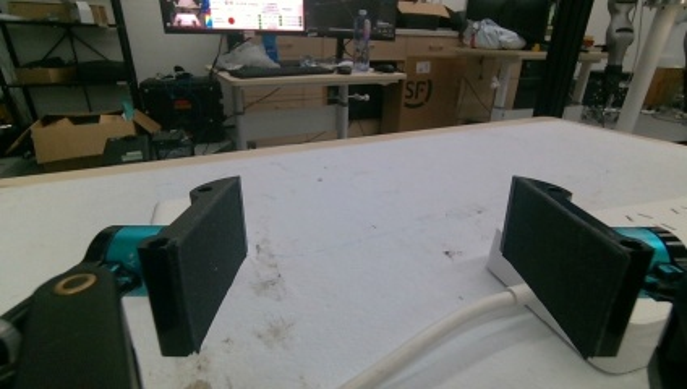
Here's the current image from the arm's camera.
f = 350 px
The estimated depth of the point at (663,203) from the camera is 0.25 m.
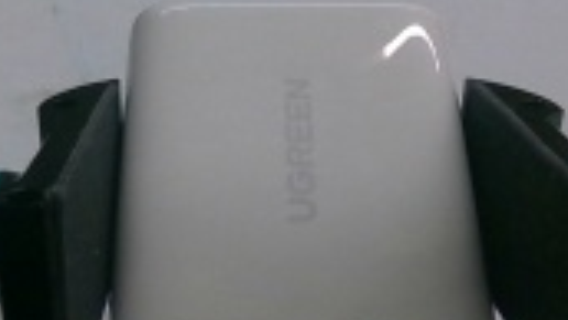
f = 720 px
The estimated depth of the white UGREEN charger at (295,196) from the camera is 0.08 m.
